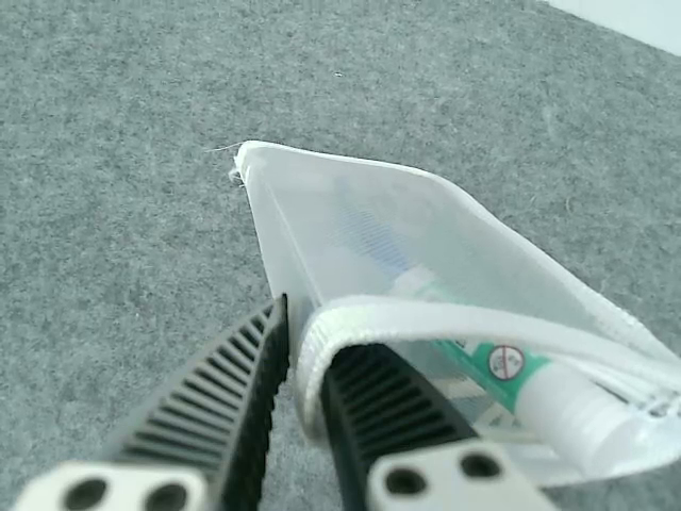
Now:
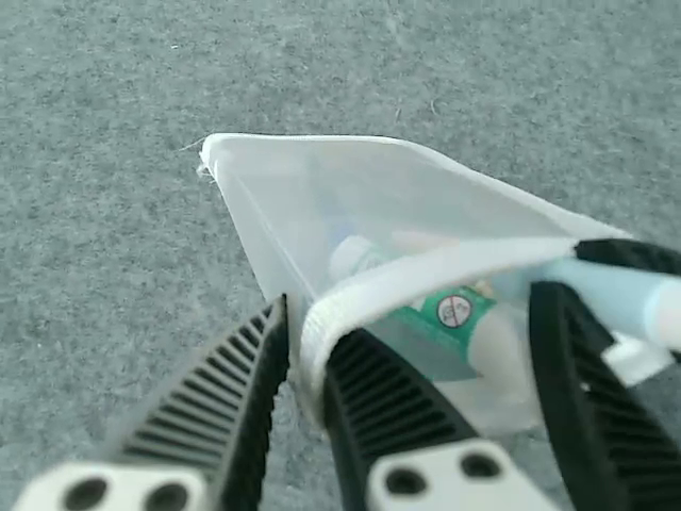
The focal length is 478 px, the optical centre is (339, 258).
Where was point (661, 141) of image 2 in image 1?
out of view
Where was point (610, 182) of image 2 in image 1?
out of view
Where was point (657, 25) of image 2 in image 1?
out of view
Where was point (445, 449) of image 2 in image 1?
on the gripper
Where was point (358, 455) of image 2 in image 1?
on the gripper
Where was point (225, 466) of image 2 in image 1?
on the gripper
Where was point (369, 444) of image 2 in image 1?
on the gripper
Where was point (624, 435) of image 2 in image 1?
on the gripper
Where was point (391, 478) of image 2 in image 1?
on the gripper
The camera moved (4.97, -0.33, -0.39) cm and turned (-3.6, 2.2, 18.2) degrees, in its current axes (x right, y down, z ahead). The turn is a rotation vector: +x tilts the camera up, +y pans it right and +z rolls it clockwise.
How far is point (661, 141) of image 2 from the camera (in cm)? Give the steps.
In image 1: out of view, so can't triangulate
Estimated depth ≈ 29.9 cm
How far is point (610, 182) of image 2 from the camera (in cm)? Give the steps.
In image 1: out of view, so can't triangulate
Estimated depth ≈ 29.0 cm
